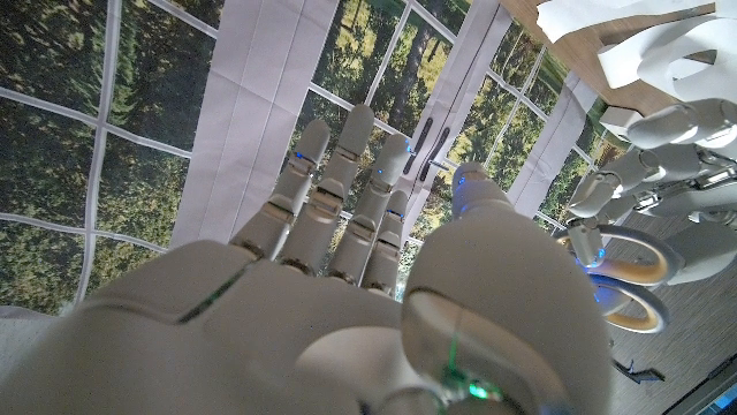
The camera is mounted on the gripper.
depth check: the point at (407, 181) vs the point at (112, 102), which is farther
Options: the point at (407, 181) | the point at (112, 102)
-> the point at (407, 181)
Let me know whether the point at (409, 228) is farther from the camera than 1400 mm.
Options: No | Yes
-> No
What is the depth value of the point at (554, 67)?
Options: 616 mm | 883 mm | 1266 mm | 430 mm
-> 616 mm
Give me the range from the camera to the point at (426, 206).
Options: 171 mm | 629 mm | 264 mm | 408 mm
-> 629 mm
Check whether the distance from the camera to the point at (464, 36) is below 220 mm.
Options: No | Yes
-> No
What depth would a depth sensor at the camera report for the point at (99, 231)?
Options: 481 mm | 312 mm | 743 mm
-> 481 mm
